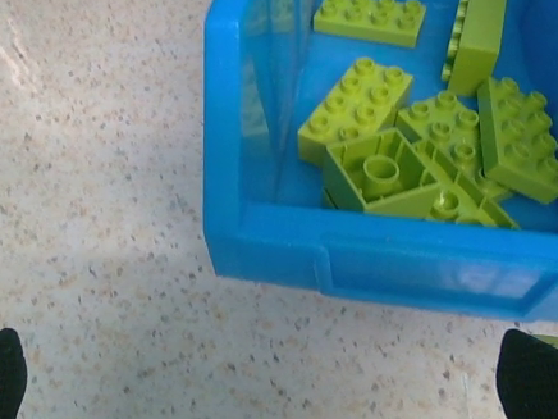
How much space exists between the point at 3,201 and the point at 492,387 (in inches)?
9.18

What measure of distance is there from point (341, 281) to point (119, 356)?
0.304 feet

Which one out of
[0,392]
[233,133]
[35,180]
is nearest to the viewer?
[0,392]

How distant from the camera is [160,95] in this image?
28.6 centimetres

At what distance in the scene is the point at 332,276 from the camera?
17.3 centimetres

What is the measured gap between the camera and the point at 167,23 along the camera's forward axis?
330 mm

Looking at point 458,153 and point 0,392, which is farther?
point 458,153

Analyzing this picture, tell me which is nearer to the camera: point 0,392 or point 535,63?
point 0,392

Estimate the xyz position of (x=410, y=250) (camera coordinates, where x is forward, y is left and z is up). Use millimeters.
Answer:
(158, -41, -13)

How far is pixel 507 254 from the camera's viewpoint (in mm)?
156

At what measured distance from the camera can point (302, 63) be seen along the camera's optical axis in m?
0.281

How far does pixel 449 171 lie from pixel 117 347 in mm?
160

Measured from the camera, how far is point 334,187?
19.9 centimetres

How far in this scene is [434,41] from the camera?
297 millimetres

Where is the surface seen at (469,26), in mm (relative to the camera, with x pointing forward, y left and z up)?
(258, -99, 95)

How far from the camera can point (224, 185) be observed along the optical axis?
157 mm

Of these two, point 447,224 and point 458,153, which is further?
point 458,153

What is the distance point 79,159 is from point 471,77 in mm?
211

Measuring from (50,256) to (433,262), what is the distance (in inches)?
6.53

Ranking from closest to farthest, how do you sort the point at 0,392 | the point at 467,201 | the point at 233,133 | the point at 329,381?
the point at 0,392 < the point at 233,133 < the point at 329,381 < the point at 467,201

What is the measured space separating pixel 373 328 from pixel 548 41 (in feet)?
0.579

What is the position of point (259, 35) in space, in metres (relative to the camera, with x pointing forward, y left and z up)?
(0.163, 0.007, 0.058)

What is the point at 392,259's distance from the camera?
0.161 meters
